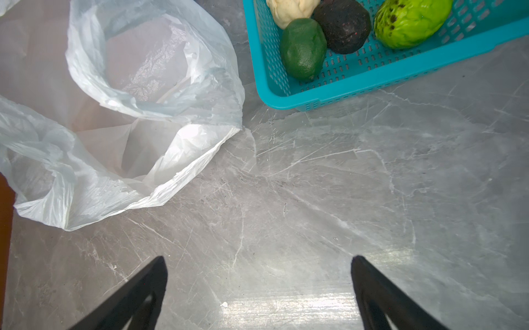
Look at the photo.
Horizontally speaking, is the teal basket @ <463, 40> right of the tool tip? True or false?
True
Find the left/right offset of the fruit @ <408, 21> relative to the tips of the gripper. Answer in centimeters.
right by 18.0
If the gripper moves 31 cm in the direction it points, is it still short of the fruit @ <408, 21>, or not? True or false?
False
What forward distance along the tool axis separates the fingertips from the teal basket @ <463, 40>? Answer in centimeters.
11.8
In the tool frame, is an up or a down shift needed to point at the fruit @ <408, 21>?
up
